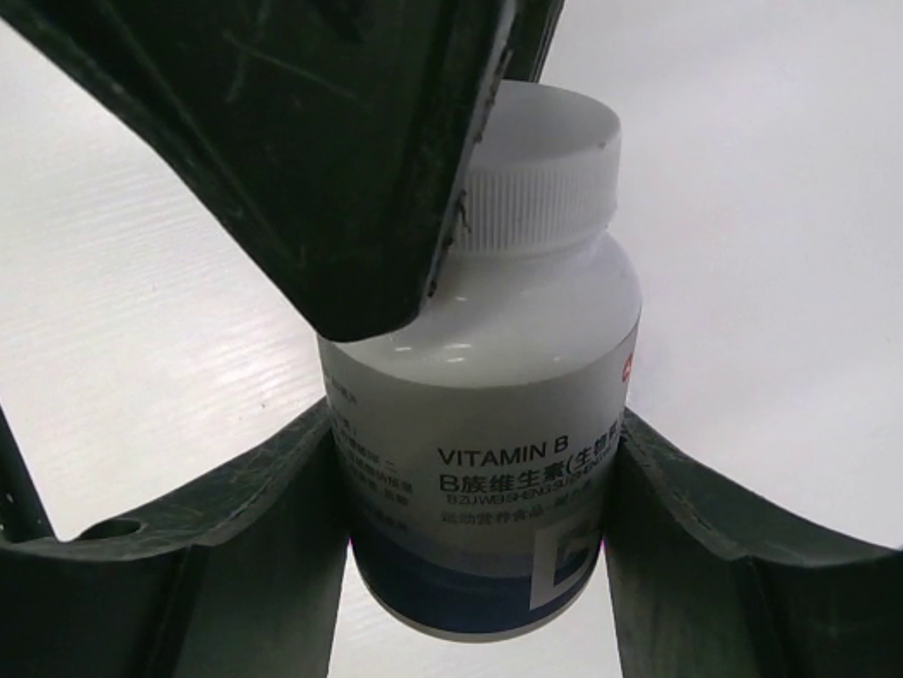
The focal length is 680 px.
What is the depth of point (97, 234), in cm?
31.5
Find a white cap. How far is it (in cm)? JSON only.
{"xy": [546, 159], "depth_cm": 7.8}
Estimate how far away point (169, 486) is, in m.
0.323
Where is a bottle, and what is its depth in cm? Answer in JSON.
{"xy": [477, 415], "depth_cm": 8.7}
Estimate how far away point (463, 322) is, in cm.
8.3
